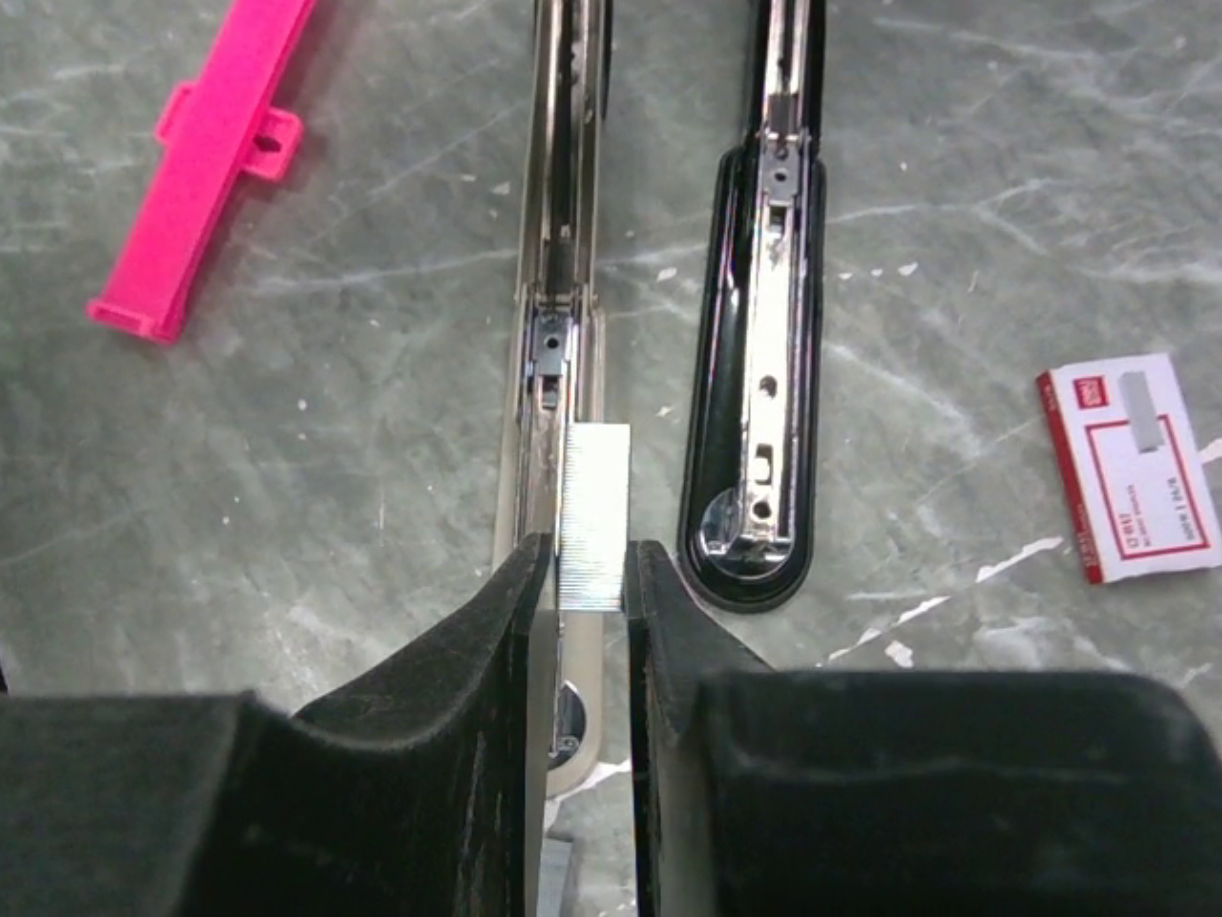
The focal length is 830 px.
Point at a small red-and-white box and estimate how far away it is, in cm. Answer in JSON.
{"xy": [1116, 405], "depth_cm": 25.8}
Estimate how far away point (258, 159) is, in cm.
29.0
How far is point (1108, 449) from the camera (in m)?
0.255
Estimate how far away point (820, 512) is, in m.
0.263
